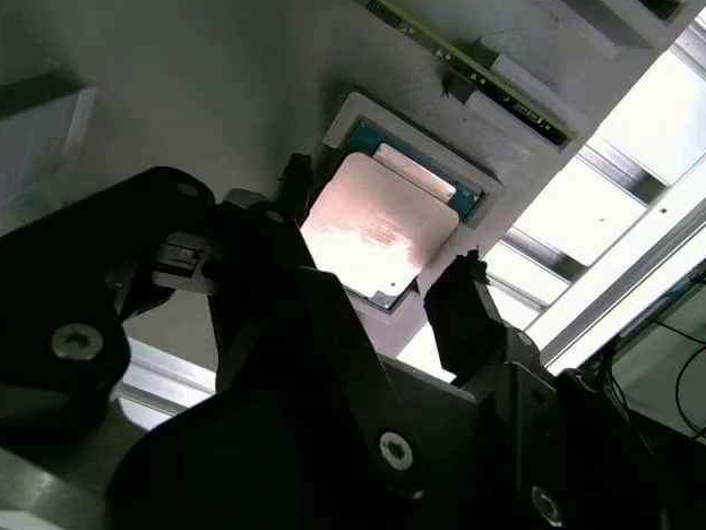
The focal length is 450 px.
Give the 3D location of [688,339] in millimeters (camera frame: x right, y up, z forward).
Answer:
(831, -184, 1110)

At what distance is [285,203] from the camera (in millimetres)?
121

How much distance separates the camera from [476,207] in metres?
0.145

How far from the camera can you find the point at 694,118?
0.150m

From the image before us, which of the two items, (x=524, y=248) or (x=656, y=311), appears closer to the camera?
(x=524, y=248)

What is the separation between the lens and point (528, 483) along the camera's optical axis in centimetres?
6.9

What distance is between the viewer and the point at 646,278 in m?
0.182

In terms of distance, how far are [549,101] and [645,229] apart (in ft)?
0.285

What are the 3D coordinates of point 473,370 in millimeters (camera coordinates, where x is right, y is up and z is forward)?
(32, -28, 118)

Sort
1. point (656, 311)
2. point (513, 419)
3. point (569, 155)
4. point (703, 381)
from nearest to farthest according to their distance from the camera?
point (513, 419) < point (569, 155) < point (656, 311) < point (703, 381)

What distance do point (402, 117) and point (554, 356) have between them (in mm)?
133

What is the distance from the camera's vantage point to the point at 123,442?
0.199 ft

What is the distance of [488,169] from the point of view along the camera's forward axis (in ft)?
0.490

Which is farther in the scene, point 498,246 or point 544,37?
point 498,246

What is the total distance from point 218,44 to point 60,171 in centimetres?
6.9

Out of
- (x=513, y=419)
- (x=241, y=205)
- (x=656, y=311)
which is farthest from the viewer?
(x=656, y=311)

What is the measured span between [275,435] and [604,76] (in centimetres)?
13.8

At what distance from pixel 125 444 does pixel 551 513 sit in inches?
2.43

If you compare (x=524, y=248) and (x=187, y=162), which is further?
(x=524, y=248)

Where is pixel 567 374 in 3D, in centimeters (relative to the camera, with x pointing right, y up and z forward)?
(5.3, -2.7, 11.0)

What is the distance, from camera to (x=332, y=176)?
0.137 metres

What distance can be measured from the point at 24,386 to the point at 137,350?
6.26 inches

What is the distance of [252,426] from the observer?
2.57 inches
